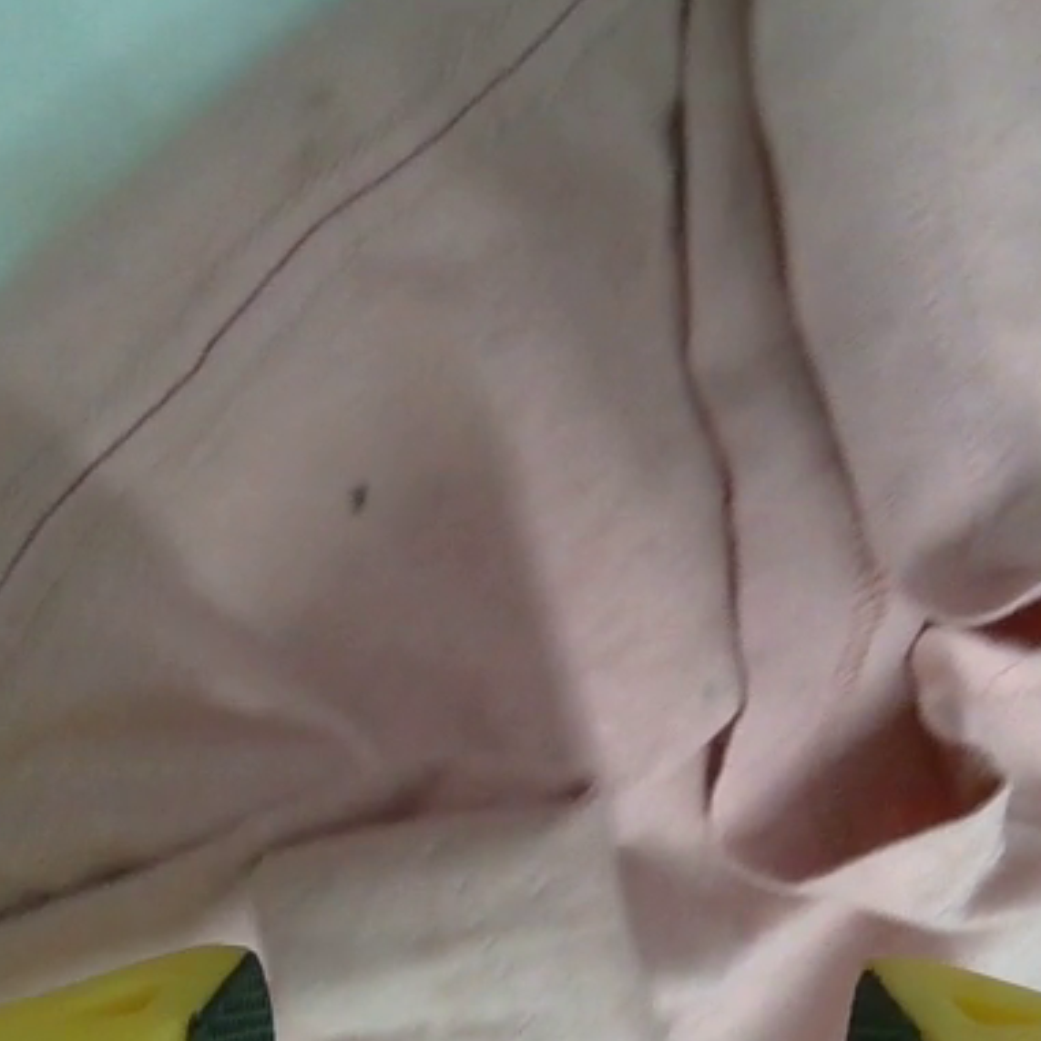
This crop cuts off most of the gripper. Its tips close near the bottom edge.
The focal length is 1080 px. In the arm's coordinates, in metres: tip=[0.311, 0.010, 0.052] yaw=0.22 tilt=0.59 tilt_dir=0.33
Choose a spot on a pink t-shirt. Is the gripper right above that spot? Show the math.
Pink t-shirt: pixel (512, 550)
Where the gripper would land: (364, 795)
Offset right in the image ≈ 0.020 m
Offset up in the image ≈ 0.026 m
Image right, in the arm's axes = (cos(yaw), sin(yaw)) = (cos(0.22), sin(0.22)) = (0.976, 0.218)
Image up, in the arm's axes = (-sin(yaw), cos(yaw)) = (-0.218, 0.976)
Move = offset right × image right + offset up × image up = 0.020 × (0.976, 0.218) + 0.026 × (-0.218, 0.976) = (0.014, 0.030) m
Target = tip + move = (0.311, 0.010) + (0.014, 0.030) = (0.325, 0.040) m
Length of the move = √(0.014² + 0.030²) = 0.033 m
Lined up (within 0.02 m)? 0.033 ≥ 0.02, so no
